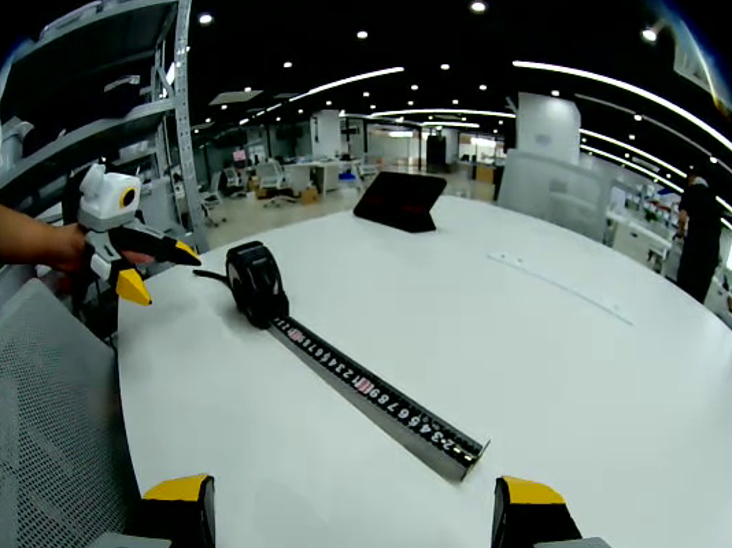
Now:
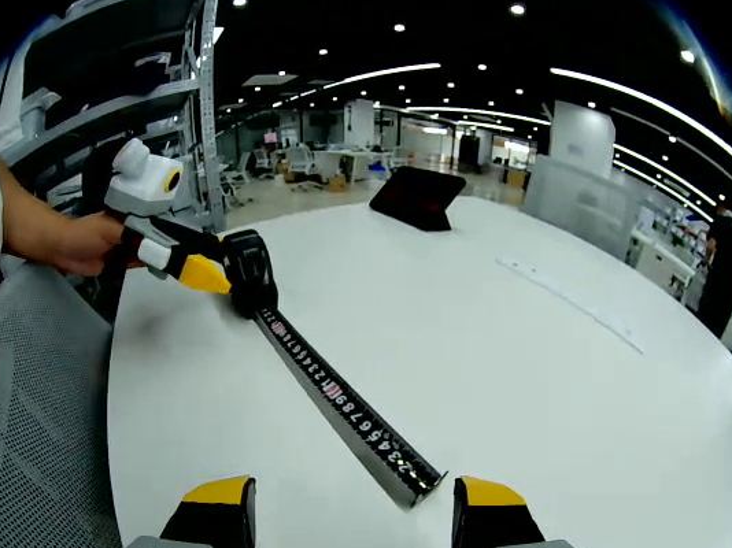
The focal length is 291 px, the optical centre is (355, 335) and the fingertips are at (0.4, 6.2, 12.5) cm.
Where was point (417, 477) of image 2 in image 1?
[461, 452]
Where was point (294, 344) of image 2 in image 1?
[315, 348]
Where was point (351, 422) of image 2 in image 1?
[389, 412]
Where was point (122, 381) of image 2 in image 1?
[136, 400]
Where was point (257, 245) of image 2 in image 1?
[264, 256]
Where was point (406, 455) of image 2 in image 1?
[447, 434]
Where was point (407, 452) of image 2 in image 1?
[448, 431]
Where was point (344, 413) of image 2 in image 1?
[381, 404]
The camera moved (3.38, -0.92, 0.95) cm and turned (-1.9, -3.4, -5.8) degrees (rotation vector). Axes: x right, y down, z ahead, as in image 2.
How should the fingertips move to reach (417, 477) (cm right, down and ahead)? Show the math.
In image 1: (461, 452)
Lens distortion: too large to triangulate
Depth by eye ≈ 15.9 cm
Right of the camera ≈ 3.7 cm
Down from the camera ≈ 8.7 cm
Offset = (right, down, depth) - fingertips = (3.7, 8.7, 15.9) - (0.4, 6.2, 12.5) = (3.3, 2.5, 3.4) cm
Between the fingers? no
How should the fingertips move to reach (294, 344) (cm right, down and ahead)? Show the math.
In image 1: (315, 348)
Lens distortion: small
Without the rotation = (315, 348) rotated by (1.9, 3.4, 5.8) degrees = (332, 335)
Shift in x = 332 - 294 = 38 px
Pixels from centre = 332 - 355 = -23 px
Depth = (focal length · move right - pixels from centre · move ahead) / shift = (291 · 3.38 - (-23) · 0.95) / 38 = (983.58 - (-21.85)) / 38 = 1005.43 / 38 = 26.5 cm
Right of the camera = (x - centre x) · depth / focal length = (294 - 355) · 26.5 / 291 = -5.6 cm
Down from the camera = (y - centre y) · depth / focal length = (344 - 335) · 26.5 / 291 = 0.8 cm
Offset = (right, down, depth) - fingertips = (-5.6, 0.8, 26.5) - (0.4, 6.2, 12.5) = (-6.0, -5.4, 14.0) cm
Between the fingers? no
